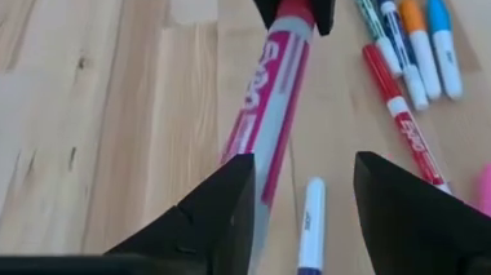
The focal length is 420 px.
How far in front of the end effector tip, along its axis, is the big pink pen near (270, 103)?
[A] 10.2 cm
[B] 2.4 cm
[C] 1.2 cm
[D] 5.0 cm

[B] 2.4 cm

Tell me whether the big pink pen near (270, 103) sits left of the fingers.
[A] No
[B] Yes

[B] Yes

